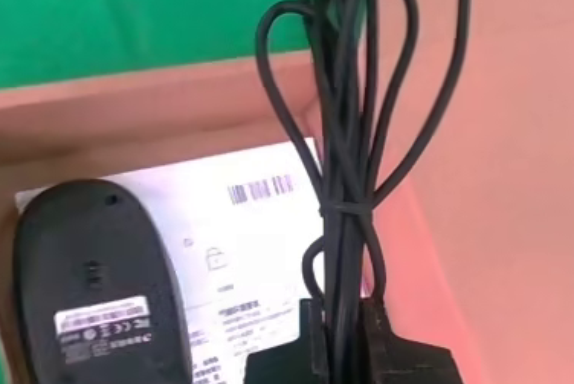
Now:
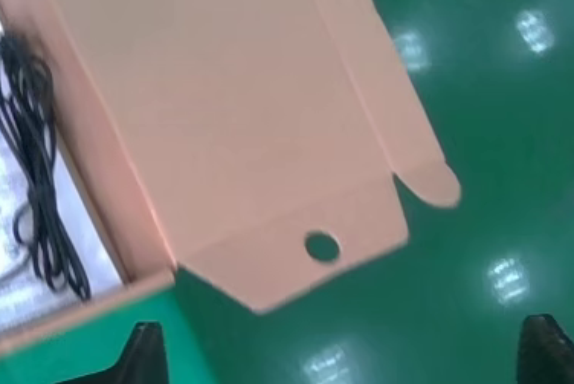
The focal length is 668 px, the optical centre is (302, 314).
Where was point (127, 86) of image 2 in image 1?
[498, 309]
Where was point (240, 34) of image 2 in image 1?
out of view
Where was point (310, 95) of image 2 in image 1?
out of view
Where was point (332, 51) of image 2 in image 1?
out of view
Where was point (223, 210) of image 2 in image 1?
out of view
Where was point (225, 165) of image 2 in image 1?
out of view
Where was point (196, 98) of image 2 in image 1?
[567, 317]
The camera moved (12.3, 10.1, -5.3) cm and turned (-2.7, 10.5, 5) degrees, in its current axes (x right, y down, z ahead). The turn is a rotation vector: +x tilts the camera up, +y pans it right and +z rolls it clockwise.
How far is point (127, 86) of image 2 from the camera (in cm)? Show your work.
In image 1: (498, 309)
Lens distortion: small
Corrected for the turn = (498, 309) rotated by (2.7, -10.5, -5) degrees = (368, 267)
Parallax in x = 368 − 127 = 241 px
Pixels from centre = 368 − 302 = 66 px
Depth = (focal length × move right − pixels from centre × move ahead) ÷ parallax = (668 × 12.3 − 66 × (-5.3)) ÷ 241 = (8216.4 − (-349.8)) ÷ 241 = 8566.2 ÷ 241 = 35.5 cm
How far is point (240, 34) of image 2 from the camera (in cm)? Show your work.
In image 1: out of view, so can't triangulate
Estimated depth ≈ 40.3 cm
